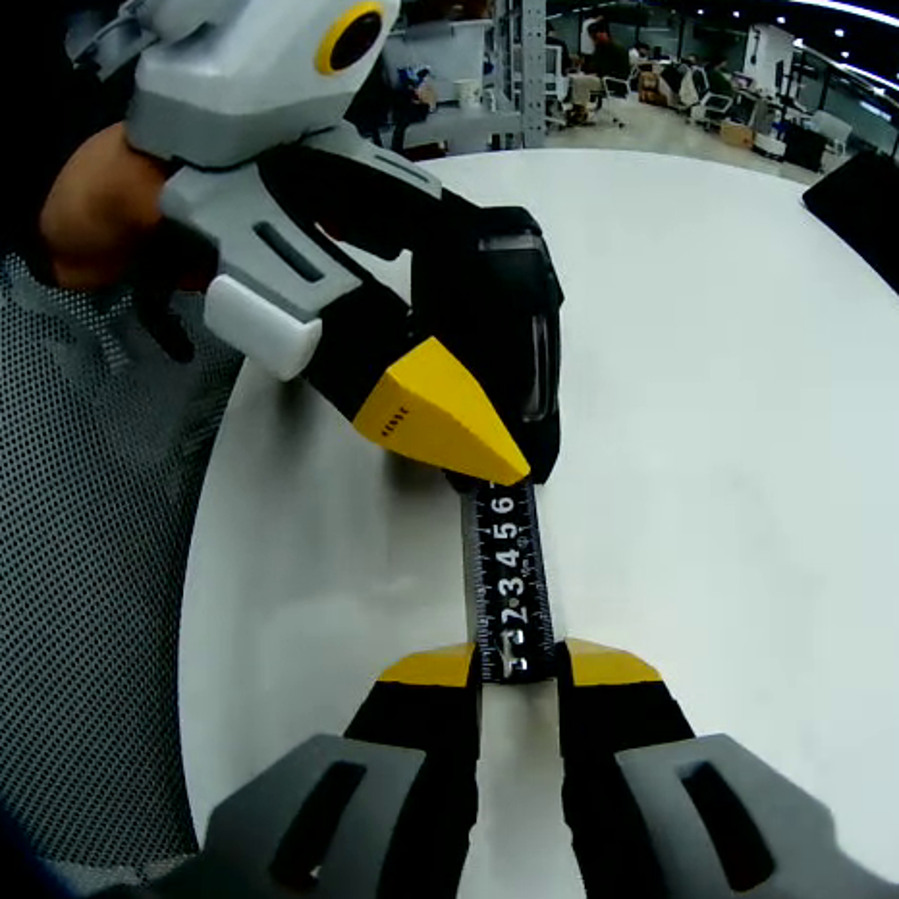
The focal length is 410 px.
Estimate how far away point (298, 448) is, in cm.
17.5
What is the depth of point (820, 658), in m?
0.11
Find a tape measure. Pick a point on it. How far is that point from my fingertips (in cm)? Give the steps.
Where the fingertips would meet: pixel (519, 639), depth ≈ 12.5 cm
Tape measure: pixel (506, 585), depth ≈ 12.5 cm
Ahead = object depth − fingertip depth = 12.5 − 12.5 = 0.0 cm
Right of the fingertips ≈ -0.4 cm
Down from the fingertips ≈ -2.0 cm
Total distance = √(ahead² + right² + down²) = √(0.0² + (-0.4)² + (-2.0)²) = 2.0 cm
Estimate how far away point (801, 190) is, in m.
0.39
